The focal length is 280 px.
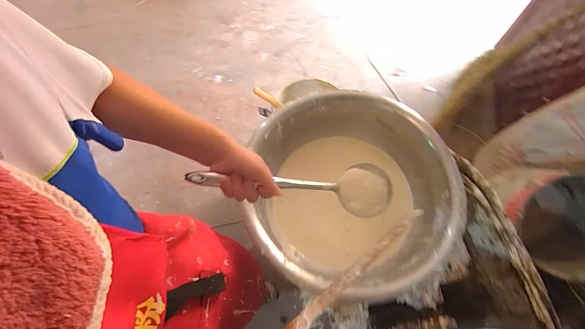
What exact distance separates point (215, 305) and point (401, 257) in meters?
0.450

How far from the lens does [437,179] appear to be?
0.692m

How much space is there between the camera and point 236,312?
0.632m

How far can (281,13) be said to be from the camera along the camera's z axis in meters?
2.016

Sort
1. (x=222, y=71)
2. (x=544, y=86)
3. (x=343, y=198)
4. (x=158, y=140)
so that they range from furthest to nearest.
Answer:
(x=222, y=71)
(x=544, y=86)
(x=343, y=198)
(x=158, y=140)

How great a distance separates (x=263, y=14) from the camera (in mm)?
2014

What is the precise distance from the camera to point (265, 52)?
1880mm

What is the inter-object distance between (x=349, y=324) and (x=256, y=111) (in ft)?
4.293

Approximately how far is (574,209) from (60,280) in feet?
4.493

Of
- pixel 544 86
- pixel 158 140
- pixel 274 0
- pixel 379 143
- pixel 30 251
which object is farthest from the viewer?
pixel 274 0

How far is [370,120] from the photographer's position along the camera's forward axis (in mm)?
775

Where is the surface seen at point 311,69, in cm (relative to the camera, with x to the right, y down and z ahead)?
(12.4, -61.5, 181.6)

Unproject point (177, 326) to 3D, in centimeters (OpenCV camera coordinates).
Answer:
(-15.1, 21.2, 36.9)

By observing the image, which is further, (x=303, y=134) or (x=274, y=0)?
(x=274, y=0)

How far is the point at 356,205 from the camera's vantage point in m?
0.505

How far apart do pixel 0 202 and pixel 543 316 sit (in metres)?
0.862

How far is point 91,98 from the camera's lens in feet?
0.987

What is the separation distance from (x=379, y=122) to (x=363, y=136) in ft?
0.235

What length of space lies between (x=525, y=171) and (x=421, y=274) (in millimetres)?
687

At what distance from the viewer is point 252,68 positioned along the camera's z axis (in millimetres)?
1865

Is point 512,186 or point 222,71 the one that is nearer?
point 512,186

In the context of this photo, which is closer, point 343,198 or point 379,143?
point 343,198

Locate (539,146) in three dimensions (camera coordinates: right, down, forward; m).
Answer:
(0.935, -0.067, 1.060)
